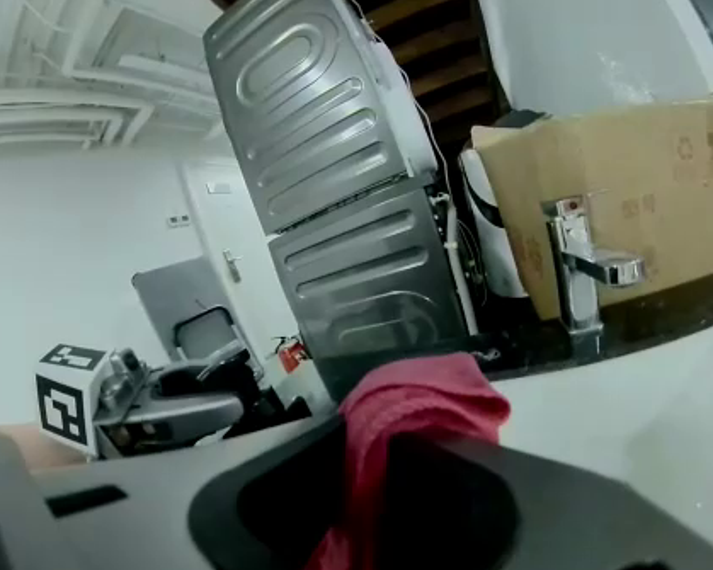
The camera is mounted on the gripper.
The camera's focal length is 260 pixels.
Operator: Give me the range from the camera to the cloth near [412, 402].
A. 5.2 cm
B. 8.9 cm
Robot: B
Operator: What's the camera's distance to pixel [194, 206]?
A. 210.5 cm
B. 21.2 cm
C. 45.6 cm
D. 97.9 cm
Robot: A
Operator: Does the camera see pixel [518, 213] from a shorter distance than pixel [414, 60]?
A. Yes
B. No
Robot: A
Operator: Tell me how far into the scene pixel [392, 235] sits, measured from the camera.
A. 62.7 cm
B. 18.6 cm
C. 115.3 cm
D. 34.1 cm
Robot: A
